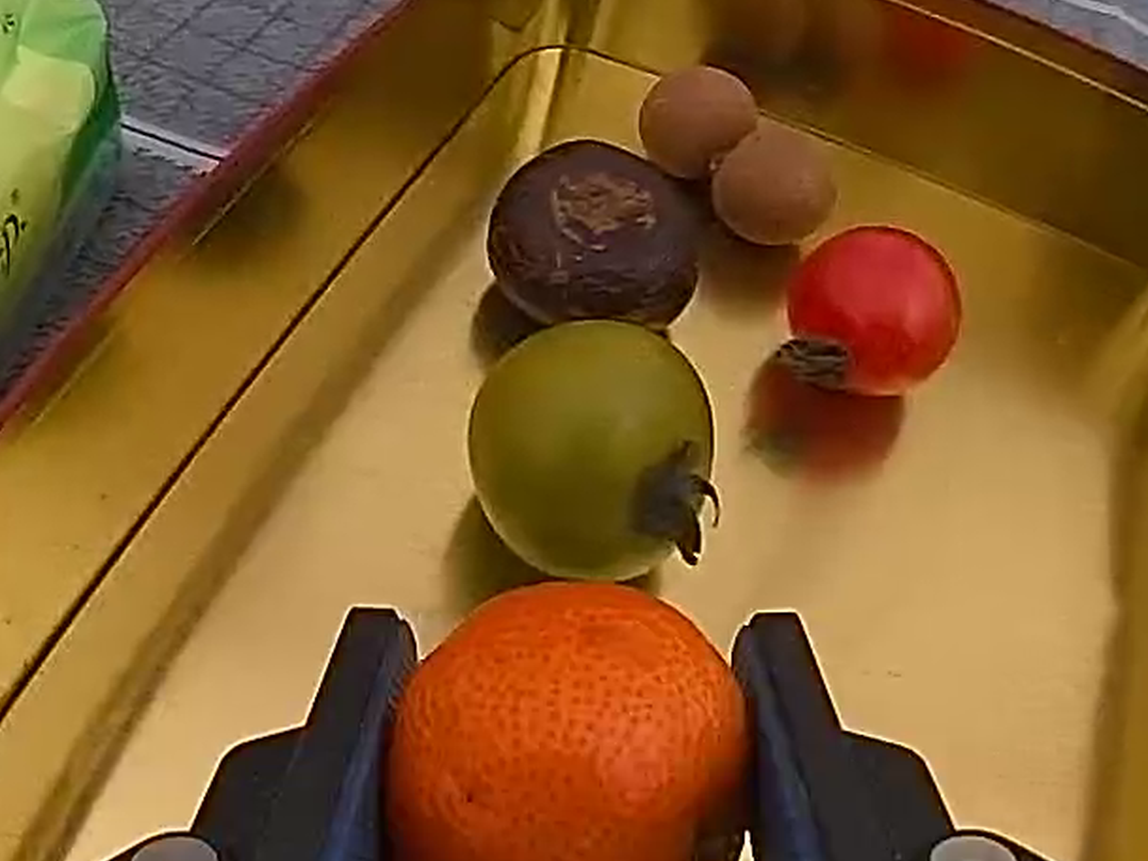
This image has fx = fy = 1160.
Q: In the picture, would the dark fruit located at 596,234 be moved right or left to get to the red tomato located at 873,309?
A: right
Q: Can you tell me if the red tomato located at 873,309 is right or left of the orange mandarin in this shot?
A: right
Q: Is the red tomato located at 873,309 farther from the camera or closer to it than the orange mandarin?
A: farther
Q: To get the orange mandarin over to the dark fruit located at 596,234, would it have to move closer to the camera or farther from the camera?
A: farther
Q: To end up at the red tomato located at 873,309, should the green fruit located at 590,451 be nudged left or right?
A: right
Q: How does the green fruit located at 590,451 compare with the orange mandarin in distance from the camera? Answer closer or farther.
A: farther
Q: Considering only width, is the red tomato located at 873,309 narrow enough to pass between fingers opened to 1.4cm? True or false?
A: false
